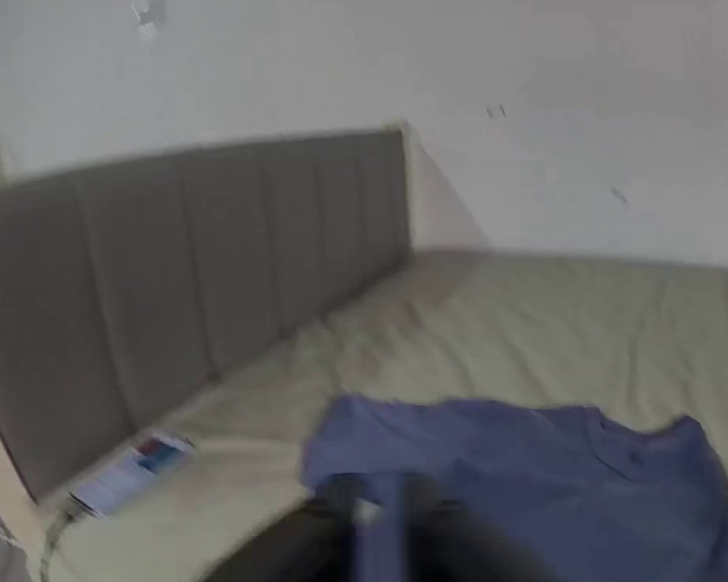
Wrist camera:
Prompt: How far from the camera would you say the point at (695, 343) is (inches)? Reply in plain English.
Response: The point at (695, 343) is at a depth of 23.8 inches.

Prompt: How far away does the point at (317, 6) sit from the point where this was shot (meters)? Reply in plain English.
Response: Looking through the camera, the point at (317, 6) is about 1.224 meters away.

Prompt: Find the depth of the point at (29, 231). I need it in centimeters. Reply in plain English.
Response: From the lens, the point at (29, 231) is about 35.5 centimeters away.

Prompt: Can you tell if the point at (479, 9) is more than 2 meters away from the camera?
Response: No.

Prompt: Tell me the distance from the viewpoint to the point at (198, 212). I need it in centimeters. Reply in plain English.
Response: The camera sees the point at (198, 212) at a depth of 59.3 centimeters.

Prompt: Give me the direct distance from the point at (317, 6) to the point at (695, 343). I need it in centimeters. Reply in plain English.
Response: The real-world distance between the point at (317, 6) and the point at (695, 343) is approximately 134.7 centimeters.

